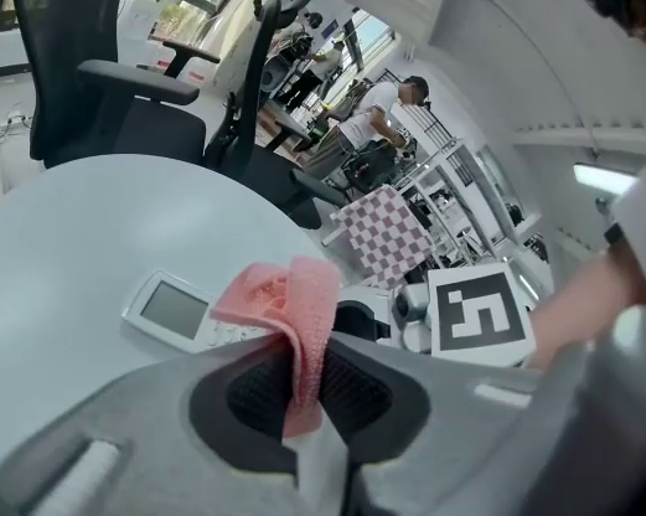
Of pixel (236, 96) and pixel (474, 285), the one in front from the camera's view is pixel (474, 285).
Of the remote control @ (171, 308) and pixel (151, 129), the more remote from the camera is pixel (151, 129).
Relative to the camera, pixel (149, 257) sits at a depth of five inches.
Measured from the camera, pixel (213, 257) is seven inches away.
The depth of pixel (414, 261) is fifty-three inches.
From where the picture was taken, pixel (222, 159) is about twenty-three inches away.
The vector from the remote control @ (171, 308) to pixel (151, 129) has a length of twenty-seven inches.
